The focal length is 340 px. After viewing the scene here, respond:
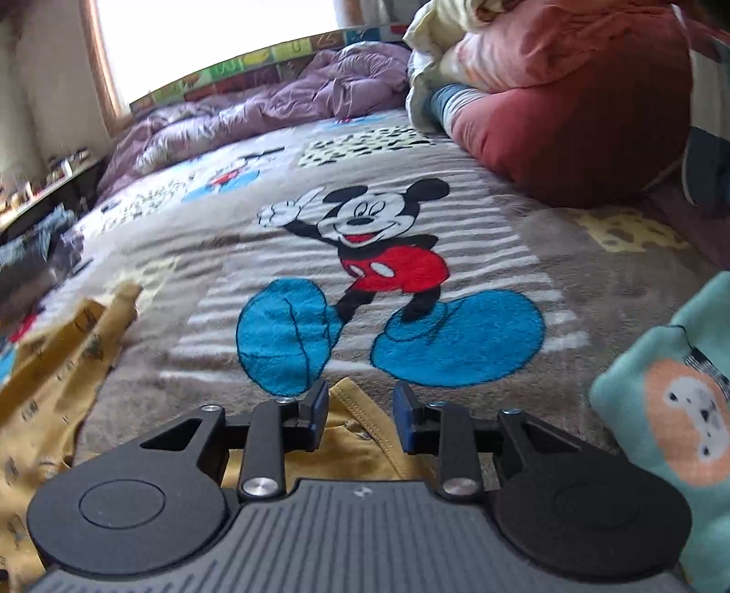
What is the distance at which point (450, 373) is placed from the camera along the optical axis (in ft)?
0.587

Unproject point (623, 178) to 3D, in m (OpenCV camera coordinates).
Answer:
(0.296, -0.146, 0.277)

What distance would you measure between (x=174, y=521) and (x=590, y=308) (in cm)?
24.5

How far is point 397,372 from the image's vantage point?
187 millimetres

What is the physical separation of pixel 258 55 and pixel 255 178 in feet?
3.936

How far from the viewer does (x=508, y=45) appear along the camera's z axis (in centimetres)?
28.4

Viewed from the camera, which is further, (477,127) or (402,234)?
(477,127)

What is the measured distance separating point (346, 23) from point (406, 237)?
157.8 cm

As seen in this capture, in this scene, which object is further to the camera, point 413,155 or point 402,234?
point 413,155

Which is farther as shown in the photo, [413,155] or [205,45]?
[205,45]

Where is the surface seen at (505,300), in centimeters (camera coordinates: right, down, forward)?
(9.8, -0.5, 21.7)

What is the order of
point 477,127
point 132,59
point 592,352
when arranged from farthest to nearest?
point 132,59, point 477,127, point 592,352

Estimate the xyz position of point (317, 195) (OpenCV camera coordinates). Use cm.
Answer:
(-6.0, -15.4, 44.9)

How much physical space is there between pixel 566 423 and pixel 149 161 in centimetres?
163.4

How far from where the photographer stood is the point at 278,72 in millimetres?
1322

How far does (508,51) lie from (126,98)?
205.6 cm

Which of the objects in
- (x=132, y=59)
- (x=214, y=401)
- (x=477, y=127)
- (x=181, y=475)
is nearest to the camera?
(x=181, y=475)

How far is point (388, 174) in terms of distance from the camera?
46.0 cm

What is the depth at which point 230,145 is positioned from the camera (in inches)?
44.97

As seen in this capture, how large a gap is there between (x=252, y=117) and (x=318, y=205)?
3.428 ft

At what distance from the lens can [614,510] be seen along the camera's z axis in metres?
0.041

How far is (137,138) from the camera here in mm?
1262

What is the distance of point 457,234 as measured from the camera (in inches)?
12.03
